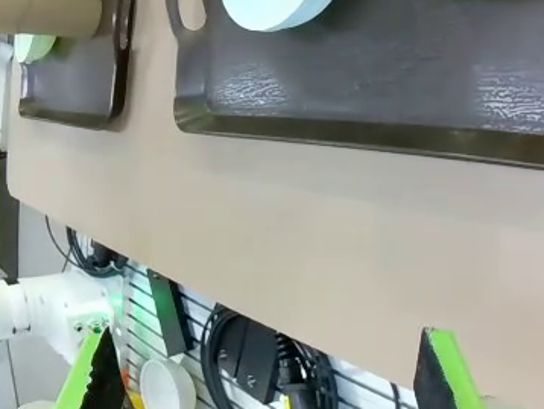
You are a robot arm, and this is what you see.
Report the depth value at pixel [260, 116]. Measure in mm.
458
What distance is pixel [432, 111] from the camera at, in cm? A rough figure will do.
34
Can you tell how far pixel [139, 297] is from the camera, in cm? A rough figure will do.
93
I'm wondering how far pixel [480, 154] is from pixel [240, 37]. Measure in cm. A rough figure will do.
26
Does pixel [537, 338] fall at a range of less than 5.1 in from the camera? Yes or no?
No
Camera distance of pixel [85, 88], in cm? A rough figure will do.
71
